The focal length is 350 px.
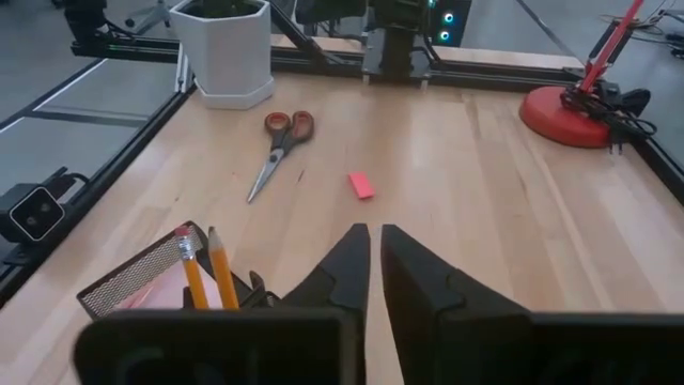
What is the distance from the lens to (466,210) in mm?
416

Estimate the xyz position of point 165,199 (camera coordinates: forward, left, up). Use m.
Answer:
(0.415, 0.212, -0.010)

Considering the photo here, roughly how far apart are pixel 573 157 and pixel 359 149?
1.017 ft

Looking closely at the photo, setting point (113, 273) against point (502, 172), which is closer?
point (113, 273)

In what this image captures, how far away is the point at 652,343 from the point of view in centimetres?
3.4

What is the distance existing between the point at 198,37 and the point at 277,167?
218 mm

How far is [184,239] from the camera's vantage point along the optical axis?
0.20 metres

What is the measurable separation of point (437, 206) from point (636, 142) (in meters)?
0.35

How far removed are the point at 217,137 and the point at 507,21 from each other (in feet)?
12.85

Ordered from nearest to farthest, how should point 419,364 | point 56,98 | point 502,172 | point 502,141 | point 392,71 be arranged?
point 419,364 < point 502,172 < point 502,141 < point 392,71 < point 56,98

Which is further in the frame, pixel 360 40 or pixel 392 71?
pixel 360 40

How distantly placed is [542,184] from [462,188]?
11.0 centimetres

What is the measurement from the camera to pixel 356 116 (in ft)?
1.84

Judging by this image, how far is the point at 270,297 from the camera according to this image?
323mm

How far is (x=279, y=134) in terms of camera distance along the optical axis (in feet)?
1.65

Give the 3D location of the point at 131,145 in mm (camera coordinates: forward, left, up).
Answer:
(480, 292, 63)

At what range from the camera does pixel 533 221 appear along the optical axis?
406mm

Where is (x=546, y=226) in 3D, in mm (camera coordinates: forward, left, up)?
(401, -239, -41)

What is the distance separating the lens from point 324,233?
0.38m

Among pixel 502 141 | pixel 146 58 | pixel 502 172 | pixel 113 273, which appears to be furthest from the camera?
pixel 146 58

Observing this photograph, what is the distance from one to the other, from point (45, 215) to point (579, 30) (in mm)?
4247

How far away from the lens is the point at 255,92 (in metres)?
0.56

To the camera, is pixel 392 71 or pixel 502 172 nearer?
pixel 502 172
